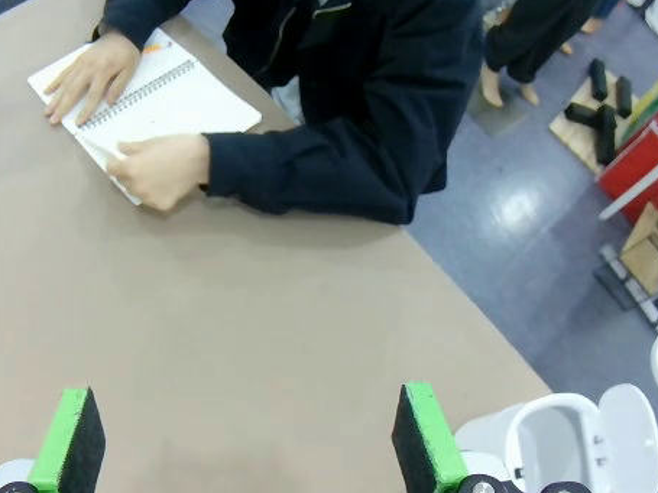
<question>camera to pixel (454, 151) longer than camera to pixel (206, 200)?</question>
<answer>yes</answer>
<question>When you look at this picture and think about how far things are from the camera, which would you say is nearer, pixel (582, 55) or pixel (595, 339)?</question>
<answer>pixel (595, 339)</answer>
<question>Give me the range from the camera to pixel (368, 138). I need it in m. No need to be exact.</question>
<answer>0.6 m</answer>
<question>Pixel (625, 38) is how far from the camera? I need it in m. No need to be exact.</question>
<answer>2.7 m</answer>
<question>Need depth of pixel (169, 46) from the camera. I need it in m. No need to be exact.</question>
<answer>0.7 m</answer>
